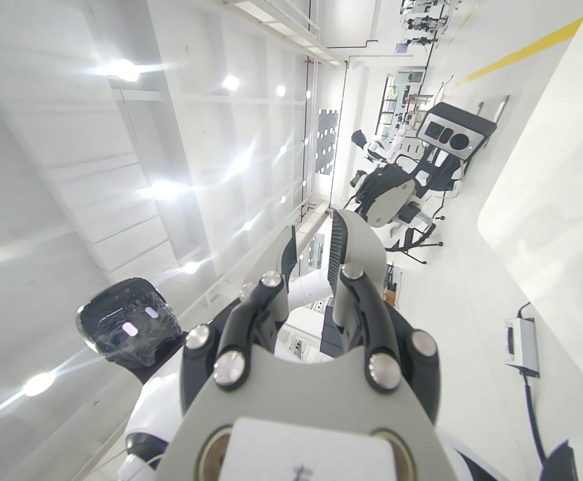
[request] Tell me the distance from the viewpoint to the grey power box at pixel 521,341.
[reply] 1.12 m
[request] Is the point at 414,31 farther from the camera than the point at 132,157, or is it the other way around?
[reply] The point at 414,31
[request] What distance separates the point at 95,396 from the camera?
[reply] 3.60 m
